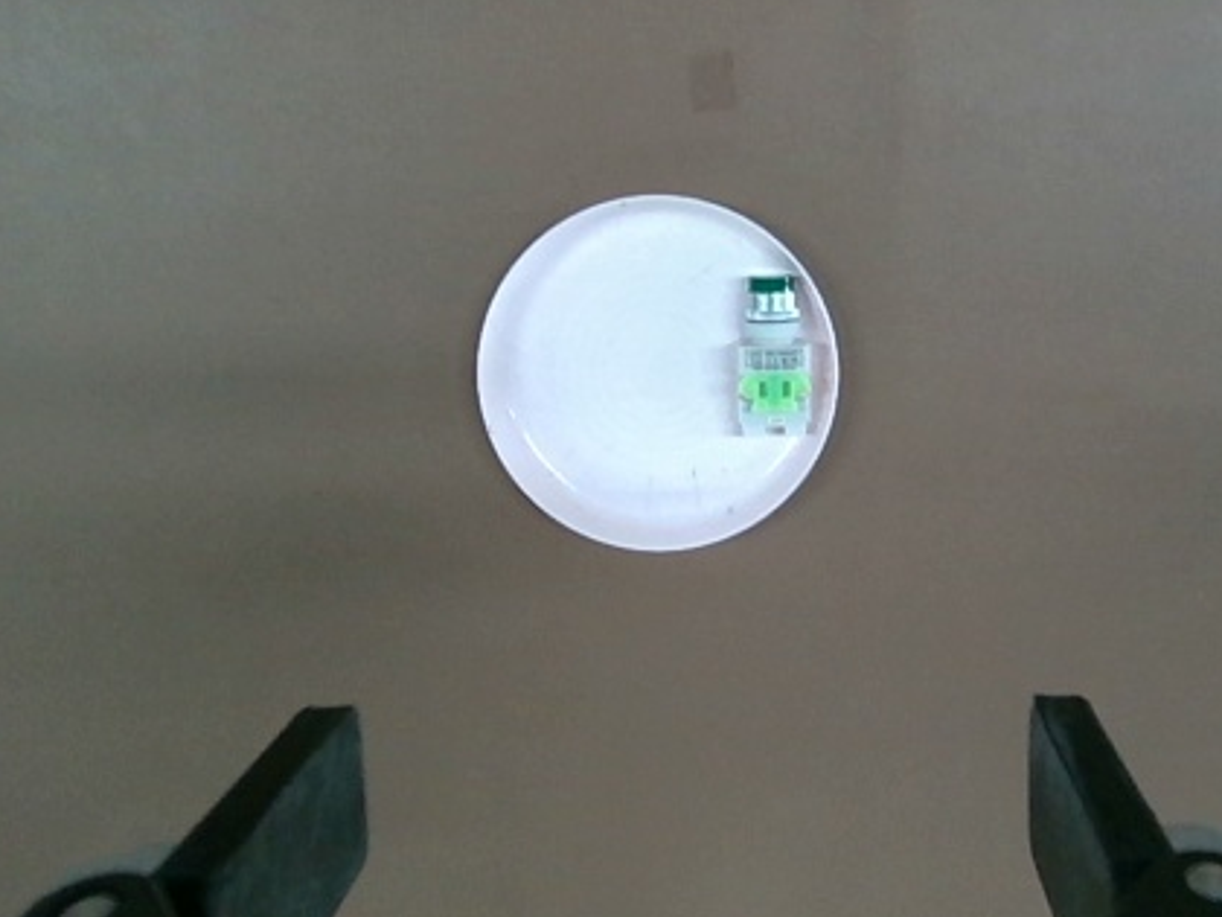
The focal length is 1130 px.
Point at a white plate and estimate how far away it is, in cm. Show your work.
Pixel: (597, 417)
Edges: (475, 374), (839, 374)
Size in the image = 839 - 475 = 364 px
Physical size ≈ 18.8 cm
Depth = focal length × physical size / size in the image = 1130 × 18.8 / 364 = 58.4 cm
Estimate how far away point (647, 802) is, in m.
0.616
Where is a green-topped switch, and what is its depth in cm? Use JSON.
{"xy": [766, 356], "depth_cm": 56.8}
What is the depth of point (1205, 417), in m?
0.608
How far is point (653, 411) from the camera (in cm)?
59.6
